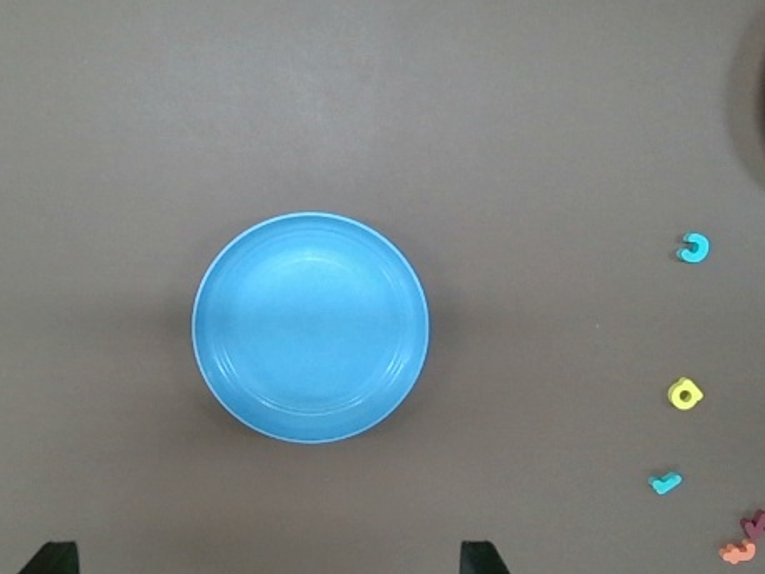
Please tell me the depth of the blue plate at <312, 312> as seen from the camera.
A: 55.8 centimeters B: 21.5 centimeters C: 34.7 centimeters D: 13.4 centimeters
A
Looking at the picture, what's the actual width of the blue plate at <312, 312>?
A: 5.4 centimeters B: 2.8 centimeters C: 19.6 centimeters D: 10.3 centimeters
C
